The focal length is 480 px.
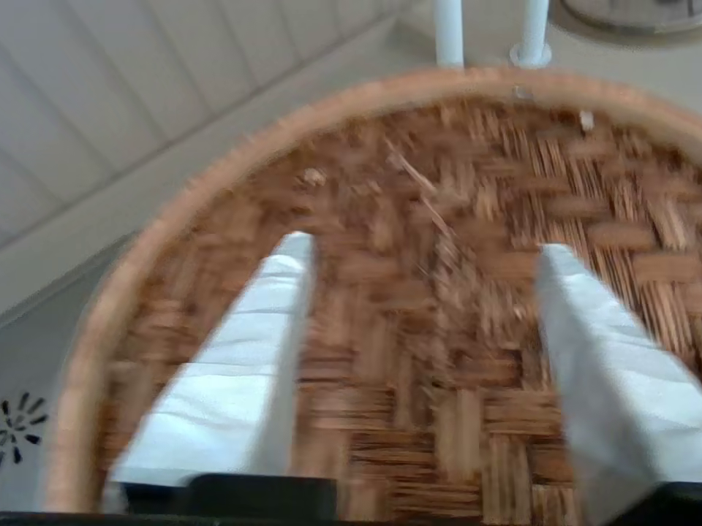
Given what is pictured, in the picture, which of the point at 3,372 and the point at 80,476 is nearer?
the point at 80,476

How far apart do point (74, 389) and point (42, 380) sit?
0.35 metres

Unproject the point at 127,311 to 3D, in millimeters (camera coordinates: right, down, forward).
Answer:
(-91, 20, 200)

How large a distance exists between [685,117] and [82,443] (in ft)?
0.85

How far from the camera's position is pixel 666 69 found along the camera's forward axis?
595 millimetres

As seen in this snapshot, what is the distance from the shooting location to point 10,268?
1.548ft

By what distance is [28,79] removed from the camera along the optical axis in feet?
1.26

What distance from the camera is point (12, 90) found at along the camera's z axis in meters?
0.38

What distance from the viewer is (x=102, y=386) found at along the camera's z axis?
18.3cm

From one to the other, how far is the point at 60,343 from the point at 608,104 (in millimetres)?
510

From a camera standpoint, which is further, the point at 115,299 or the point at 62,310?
the point at 62,310

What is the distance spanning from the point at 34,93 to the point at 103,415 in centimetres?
32.6

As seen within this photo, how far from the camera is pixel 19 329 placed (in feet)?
1.64

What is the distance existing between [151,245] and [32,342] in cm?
36.5

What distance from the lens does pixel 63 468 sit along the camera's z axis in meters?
0.16

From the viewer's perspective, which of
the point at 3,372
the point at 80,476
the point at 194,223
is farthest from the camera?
the point at 3,372

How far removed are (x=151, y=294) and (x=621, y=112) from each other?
217 mm

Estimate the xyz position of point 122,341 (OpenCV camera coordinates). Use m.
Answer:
(-0.091, 0.031, 0.195)

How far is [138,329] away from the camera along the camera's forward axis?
198mm

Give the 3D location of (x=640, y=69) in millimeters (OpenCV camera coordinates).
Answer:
(386, -258, 605)

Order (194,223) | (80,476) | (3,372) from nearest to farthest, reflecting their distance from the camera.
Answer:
(80,476), (194,223), (3,372)

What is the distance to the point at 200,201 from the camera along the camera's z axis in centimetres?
22.6
